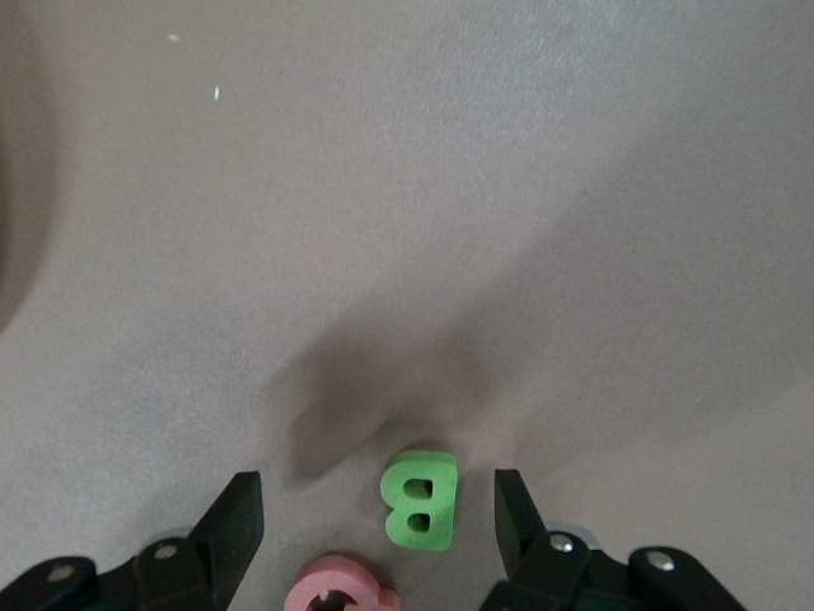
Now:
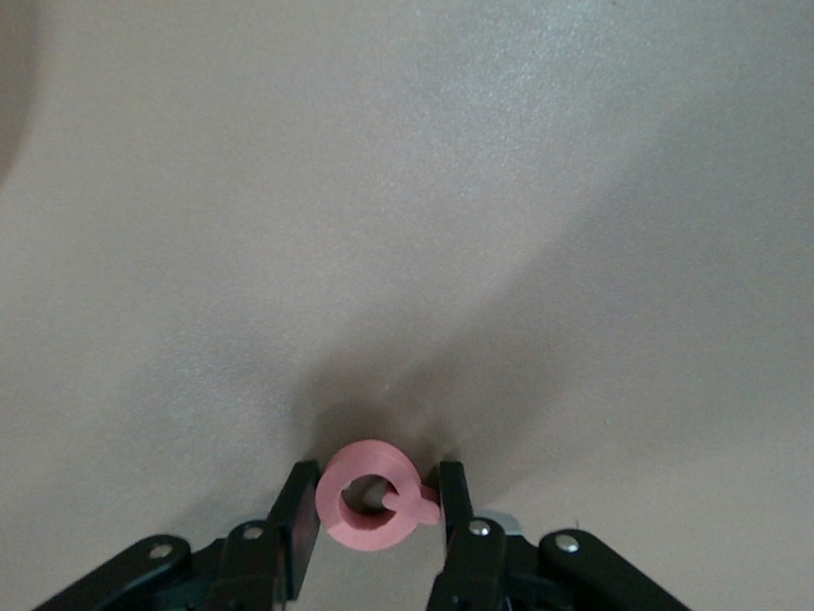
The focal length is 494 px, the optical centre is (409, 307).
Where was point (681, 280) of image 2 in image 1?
[628, 430]
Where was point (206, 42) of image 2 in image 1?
[208, 198]
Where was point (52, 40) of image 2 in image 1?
[64, 187]
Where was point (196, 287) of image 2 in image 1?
[190, 416]
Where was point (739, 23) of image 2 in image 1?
[689, 214]
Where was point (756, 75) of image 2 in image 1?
[701, 259]
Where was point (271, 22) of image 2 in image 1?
[270, 184]
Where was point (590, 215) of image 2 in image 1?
[552, 371]
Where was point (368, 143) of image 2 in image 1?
[355, 298]
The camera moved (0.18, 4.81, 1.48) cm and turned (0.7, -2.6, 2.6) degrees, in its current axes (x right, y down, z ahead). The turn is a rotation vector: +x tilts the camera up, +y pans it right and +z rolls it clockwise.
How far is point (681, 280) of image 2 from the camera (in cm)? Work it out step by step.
Same point in image 1: (628, 430)
Lens distortion: small
With the camera's turn undone = (628, 430) rotated by (-0.7, 2.6, -2.6) degrees = (662, 428)
Disparity in y = 428 - 280 = 148 px
Pixels from centre = 428 - 307 = 121 px
Depth = (focal length * move down - pixels from centre * move ahead) / disparity = (494 * 4.81 - 121 * 1.48) / 148 = (2376.14 - 179.08) / 148 = 2197.06 / 148 = 14.8 cm
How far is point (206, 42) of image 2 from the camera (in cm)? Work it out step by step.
Same point in image 1: (208, 198)
Lens distortion: small
With the camera's turn undone = (208, 198) rotated by (-0.7, 2.6, -2.6) degrees = (230, 215)
Disparity in y = 215 - 42 = 173 px
Pixels from centre = 215 - 307 = -92 px
Depth = (focal length * move down - pixels from centre * move ahead) / disparity = (494 * 4.81 - (-92) * 1.48) / 173 = (2376.14 - (-136.16)) / 173 = 2512.3 / 173 = 14.5 cm
